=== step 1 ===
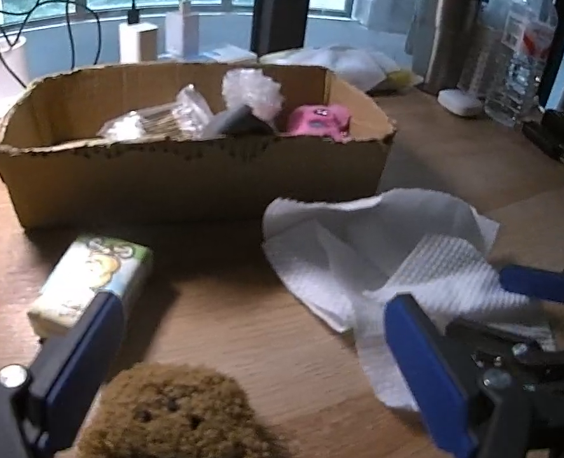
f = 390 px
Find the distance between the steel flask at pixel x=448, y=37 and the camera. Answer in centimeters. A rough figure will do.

45 cm.

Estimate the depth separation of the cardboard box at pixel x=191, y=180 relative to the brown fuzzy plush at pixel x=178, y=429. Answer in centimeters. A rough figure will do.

10 cm.

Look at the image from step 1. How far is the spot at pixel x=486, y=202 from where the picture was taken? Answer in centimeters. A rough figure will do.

32 cm.

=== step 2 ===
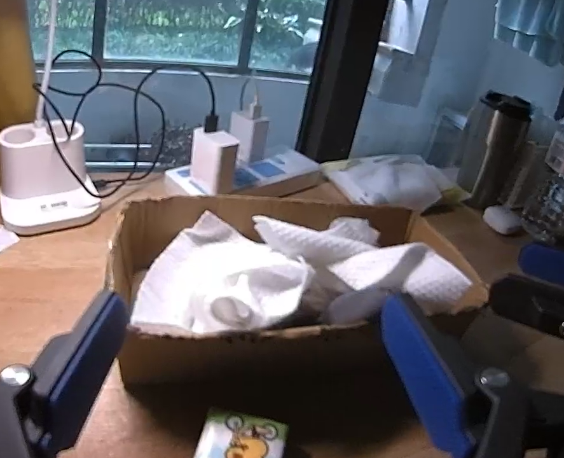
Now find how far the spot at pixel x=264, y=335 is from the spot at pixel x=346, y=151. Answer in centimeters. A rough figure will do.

49 cm.

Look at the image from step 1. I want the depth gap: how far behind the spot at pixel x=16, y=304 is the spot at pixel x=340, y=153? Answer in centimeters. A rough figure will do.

6 cm.

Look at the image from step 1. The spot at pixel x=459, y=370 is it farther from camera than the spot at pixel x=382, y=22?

No.

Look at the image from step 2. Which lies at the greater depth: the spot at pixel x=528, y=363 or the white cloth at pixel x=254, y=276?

The spot at pixel x=528, y=363.

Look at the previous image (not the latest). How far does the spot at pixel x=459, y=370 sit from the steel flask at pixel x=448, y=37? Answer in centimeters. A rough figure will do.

51 cm.

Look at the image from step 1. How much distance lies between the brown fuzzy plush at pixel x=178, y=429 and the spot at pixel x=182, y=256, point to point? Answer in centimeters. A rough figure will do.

12 cm.

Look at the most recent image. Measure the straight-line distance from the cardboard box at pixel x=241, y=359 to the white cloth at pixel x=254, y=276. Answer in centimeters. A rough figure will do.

5 cm.

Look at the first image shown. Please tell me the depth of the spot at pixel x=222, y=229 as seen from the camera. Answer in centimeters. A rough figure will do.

26 cm.

